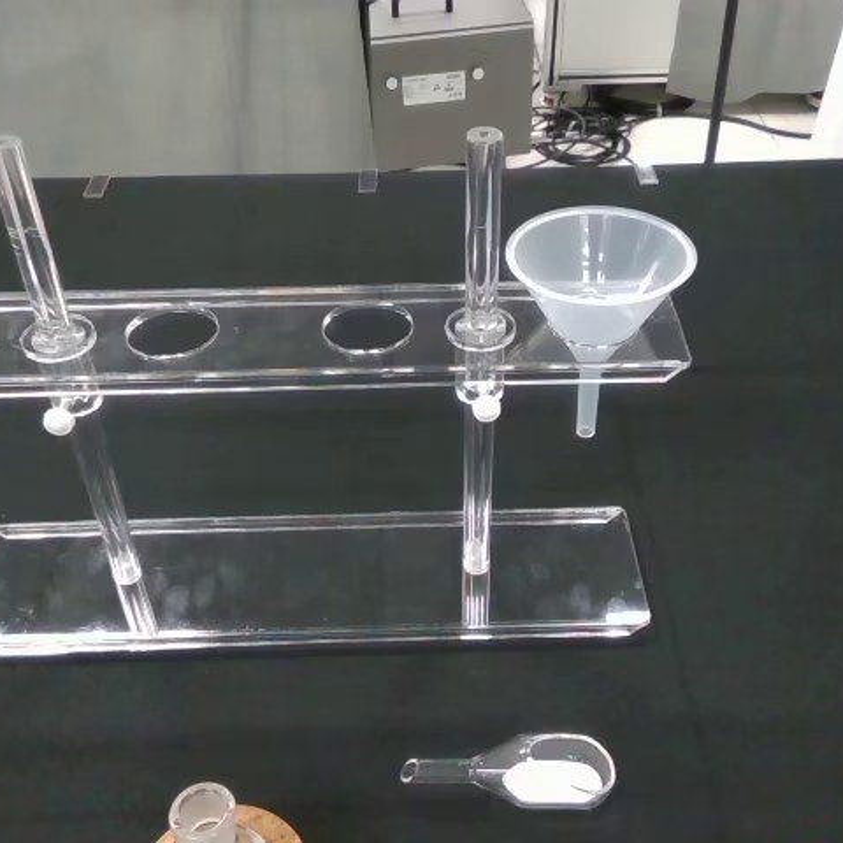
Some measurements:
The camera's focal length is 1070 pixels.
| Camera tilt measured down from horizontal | 40 degrees |
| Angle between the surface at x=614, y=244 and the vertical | 26 degrees |
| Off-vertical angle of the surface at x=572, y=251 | 26 degrees |
